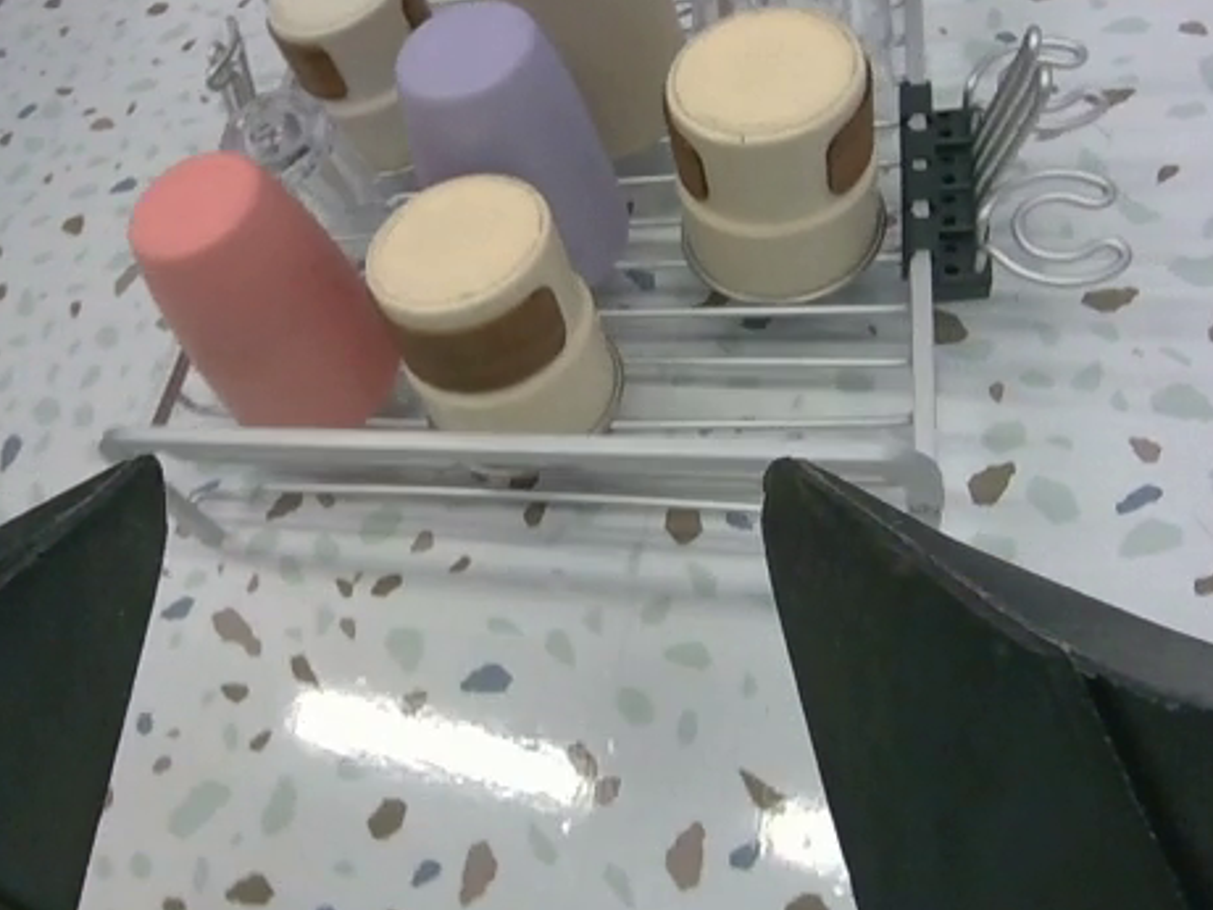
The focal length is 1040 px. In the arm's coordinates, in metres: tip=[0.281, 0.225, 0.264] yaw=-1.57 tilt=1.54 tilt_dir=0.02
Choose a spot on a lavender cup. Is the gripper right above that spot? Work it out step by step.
Lavender cup: pixel (503, 119)
Going straight down, the gripper lands at: (721, 858)
Error right in the picture ~ -0.022 m
Error up in the picture ~ 0.200 m
Picture right, in the arm's axes = (cos(yaw), sin(yaw)) = (cos(-1.57), sin(-1.57)) = (0.001, -1.000)
Picture up, in the arm's axes = (-sin(yaw), cos(yaw)) = (1.000, 0.001)
Move = error right * picture right + error up * picture up = -0.022 * (0.001, -1.000) + 0.200 * (1.000, 0.001) = (0.200, 0.022) m
Target = tip + move = (0.281, 0.225) + (0.200, 0.022) = (0.481, 0.247) m
Distance to move = sqrt(0.200**2 + 0.022**2) = 0.201 m
Lined up (within 0.02 m)? 0.201 >= 0.02, so no
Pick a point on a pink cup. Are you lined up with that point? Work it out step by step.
Pink cup: pixel (253, 290)
Going straight down, the gripper lands at: (721, 858)
Error right in the picture ~ -0.117 m
Error up in the picture ~ 0.160 m
Picture right, in the arm's axes = (cos(yaw), sin(yaw)) = (cos(-1.57), sin(-1.57)) = (0.001, -1.000)
Picture up, in the arm's axes = (-sin(yaw), cos(yaw)) = (1.000, 0.001)
Move = error right * picture right + error up * picture up = -0.117 * (0.001, -1.000) + 0.160 * (1.000, 0.001) = (0.160, 0.117) m
Target = tip + move = (0.281, 0.225) + (0.160, 0.117) = (0.441, 0.342) m
Distance to move = sqrt(0.160**2 + 0.117**2) = 0.198 m
Lined up (within 0.02 m)? 0.198 >= 0.02, so no
